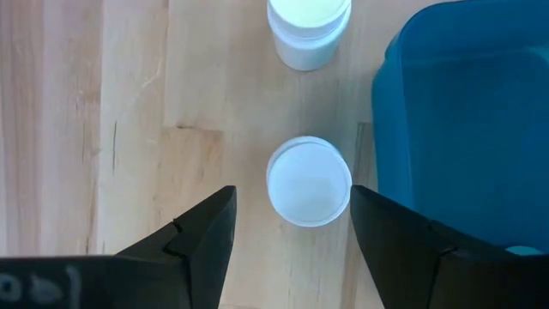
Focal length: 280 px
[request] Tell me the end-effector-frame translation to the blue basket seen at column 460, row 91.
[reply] 4.2 inches to the right, 1.2 inches up, 3.2 inches forward
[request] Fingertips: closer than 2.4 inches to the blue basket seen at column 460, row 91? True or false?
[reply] false
